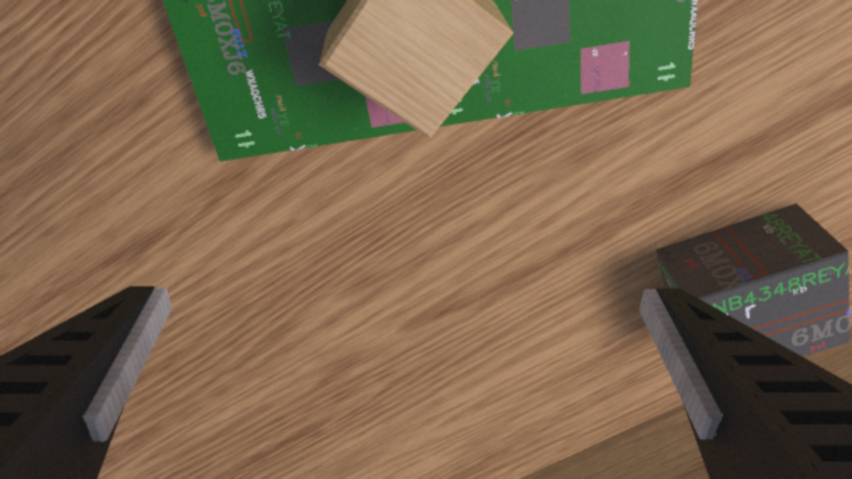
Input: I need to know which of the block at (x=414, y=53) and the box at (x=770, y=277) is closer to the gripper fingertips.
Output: The block.
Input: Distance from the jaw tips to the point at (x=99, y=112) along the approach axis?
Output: 14.8 cm.
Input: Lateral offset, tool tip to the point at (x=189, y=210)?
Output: Left 8.9 cm.
